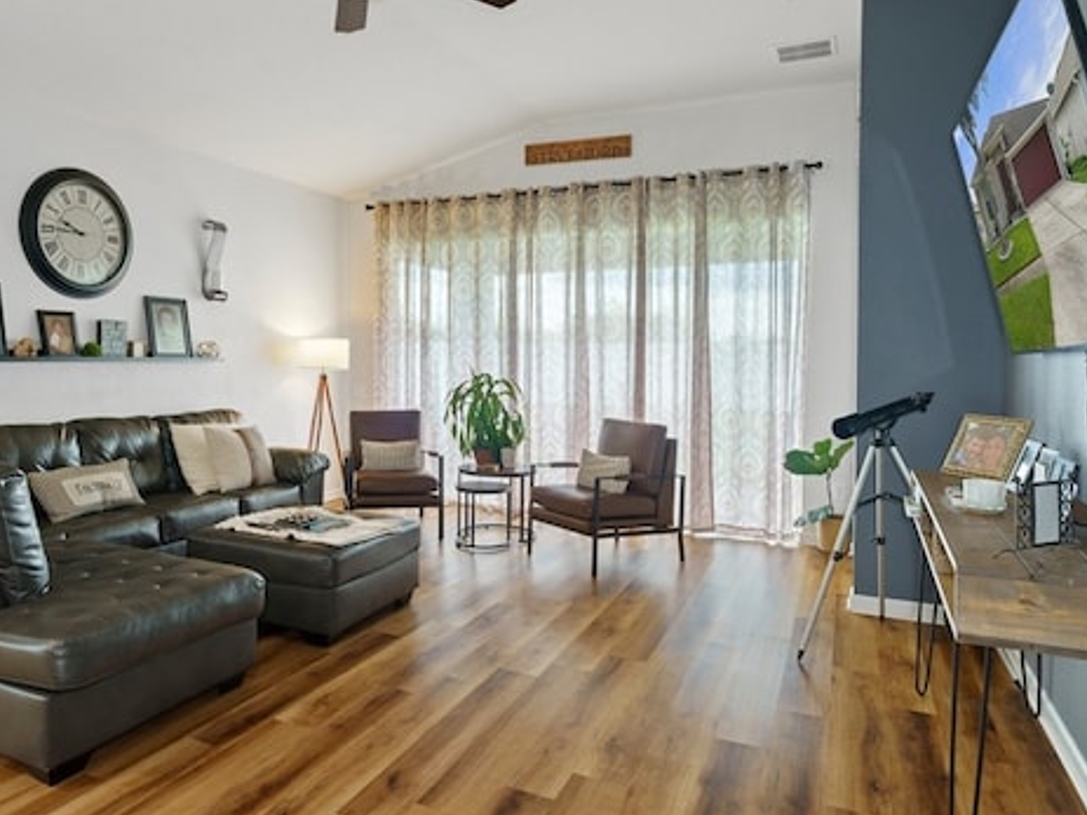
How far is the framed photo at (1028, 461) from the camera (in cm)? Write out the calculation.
Edge pixels: (1035, 439), (1013, 490)
Physical size: about 18.6 cm
Apparent size = sqrt((1035 - 1013)^2 + (490 - 439)^2) = 56 px
Focal length: about 790 px
Distance = focal length * physical size / apparent size = 790 * 18.6 / 56 = 262.4 cm
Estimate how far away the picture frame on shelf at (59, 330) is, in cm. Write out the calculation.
Edge pixels: (56, 310), (56, 356)
Physical size: about 27.0 cm
Apparent size = 356 - 310 = 46 px
Distance = focal length * physical size / apparent size = 790 * 27.0 / 46 = 463.7 cm
